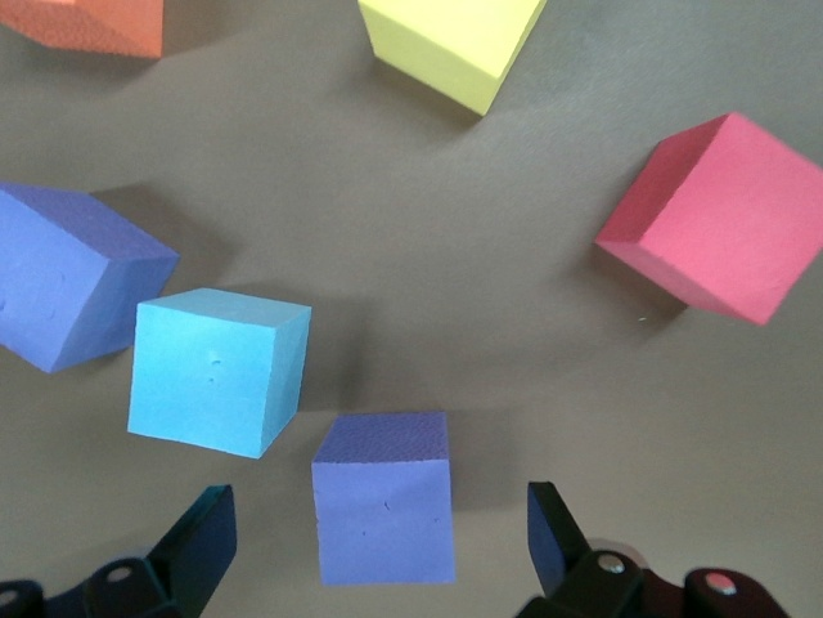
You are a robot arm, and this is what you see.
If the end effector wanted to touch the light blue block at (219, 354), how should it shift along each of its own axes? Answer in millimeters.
left by 70mm, up by 37mm, forward by 47mm
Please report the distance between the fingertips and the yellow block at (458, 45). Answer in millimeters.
approximately 163mm
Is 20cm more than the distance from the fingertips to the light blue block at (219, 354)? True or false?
true
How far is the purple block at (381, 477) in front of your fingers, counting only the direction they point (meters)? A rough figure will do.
approximately 0.05m
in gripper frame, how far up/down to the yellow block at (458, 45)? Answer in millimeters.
up by 156mm
